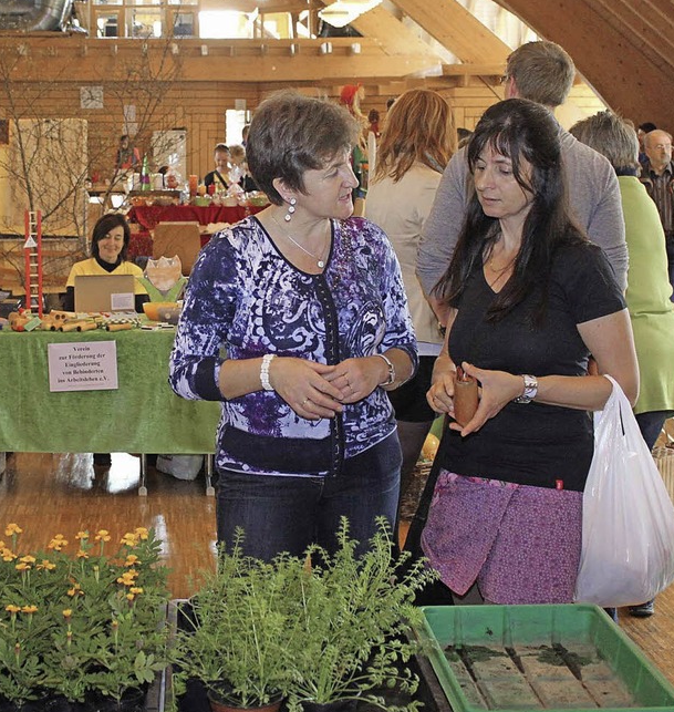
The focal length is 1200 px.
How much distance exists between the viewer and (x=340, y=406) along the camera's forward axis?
6.77 feet

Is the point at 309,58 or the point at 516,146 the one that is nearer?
the point at 516,146

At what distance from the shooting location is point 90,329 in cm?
530

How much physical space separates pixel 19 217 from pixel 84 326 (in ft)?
18.2

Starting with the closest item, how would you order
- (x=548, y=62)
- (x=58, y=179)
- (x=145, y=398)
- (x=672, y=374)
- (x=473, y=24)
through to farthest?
1. (x=548, y=62)
2. (x=672, y=374)
3. (x=145, y=398)
4. (x=58, y=179)
5. (x=473, y=24)

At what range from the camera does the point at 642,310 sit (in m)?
3.49

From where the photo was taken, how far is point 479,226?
7.61ft

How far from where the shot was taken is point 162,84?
366 inches

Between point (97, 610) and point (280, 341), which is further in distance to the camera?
point (280, 341)

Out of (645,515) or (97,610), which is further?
(645,515)

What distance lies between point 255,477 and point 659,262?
5.79 ft

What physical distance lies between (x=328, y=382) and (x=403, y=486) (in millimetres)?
2165

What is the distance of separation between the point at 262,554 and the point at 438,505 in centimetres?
36

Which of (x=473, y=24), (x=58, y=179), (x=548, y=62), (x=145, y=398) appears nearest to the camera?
(x=548, y=62)

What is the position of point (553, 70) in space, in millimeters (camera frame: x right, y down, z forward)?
(521, -685, 2887)

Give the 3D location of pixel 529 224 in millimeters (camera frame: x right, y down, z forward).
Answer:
(351, -240, 2193)

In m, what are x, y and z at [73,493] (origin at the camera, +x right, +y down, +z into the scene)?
(-1.21, 0.63, 5.54)

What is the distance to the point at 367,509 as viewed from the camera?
2189mm

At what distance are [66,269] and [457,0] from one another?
23.7 ft

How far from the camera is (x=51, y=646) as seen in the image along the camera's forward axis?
5.33 ft

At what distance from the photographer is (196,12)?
59.5 feet

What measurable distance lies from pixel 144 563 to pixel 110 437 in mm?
3582

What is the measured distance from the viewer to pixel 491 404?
205 cm
